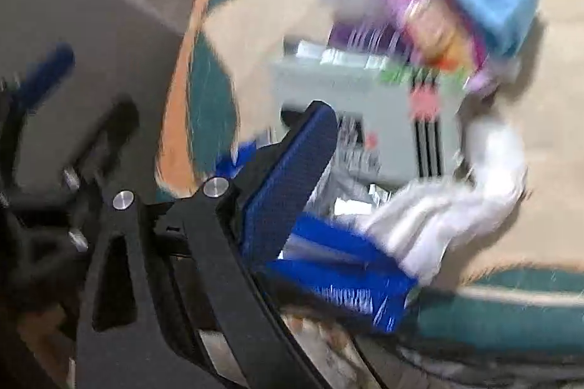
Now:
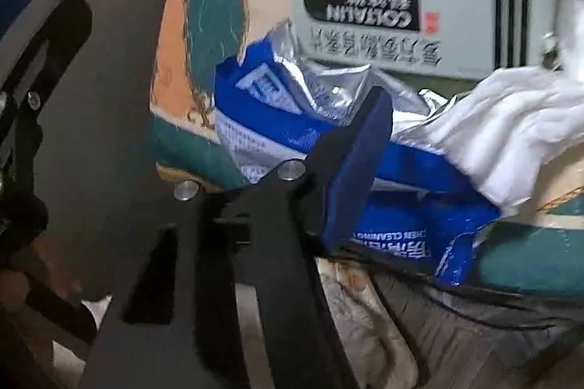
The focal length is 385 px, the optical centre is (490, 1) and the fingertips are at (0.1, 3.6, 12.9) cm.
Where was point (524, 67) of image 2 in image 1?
[438, 177]
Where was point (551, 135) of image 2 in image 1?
[454, 229]
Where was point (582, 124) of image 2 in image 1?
[479, 222]
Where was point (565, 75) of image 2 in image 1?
[471, 183]
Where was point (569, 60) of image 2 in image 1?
[479, 170]
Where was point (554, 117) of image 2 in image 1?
[457, 216]
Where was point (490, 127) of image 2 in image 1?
[406, 221]
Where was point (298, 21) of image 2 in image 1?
[277, 130]
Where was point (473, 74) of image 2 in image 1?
[405, 179]
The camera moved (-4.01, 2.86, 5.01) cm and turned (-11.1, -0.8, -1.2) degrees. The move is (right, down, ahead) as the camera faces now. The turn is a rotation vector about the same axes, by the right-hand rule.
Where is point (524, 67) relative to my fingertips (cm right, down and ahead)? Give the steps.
Match in image 1: (438, 177)
Lens distortion: large, but it has little effect on this depth
Corrected for the turn = (438, 177) rotated by (11.1, 0.8, 1.2) degrees = (444, 92)
Shift in x = 444 - 524 = -80 px
Pixels from centre = 444 - 490 = -46 px
Depth = (focal length * move right - pixels from centre * move ahead) / shift = (385 * (-4.01) - (-46) * 5.01) / (-80) = (-1543.85 - (-230.46)) / (-80) = -1313.39 / (-80) = 16.4 cm
Right of the camera = (x - centre x) * depth / focal length = (524 - 490) * 16.4 / 385 = 1.4 cm
Down from the camera = (y - centre y) * depth / focal length = (67 - 1) * 16.4 / 385 = 2.8 cm
Offset = (right, down, depth) - fingertips = (1.4, 2.8, 16.4) - (0.1, 3.6, 12.9) = (1.3, -0.8, 3.5) cm
Is that point where the fingertips would close? no
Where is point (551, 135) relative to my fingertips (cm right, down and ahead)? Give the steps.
Match in image 1: (454, 229)
Lens distortion: too large to triangulate
Depth: about 14.0 cm
Right of the camera: about 2.3 cm
Down from the camera: about 5.1 cm
Offset = (right, down, depth) - fingertips = (2.3, 5.1, 14.0) - (0.1, 3.6, 12.9) = (2.2, 1.5, 1.1) cm
Is that point where the fingertips would close? maybe
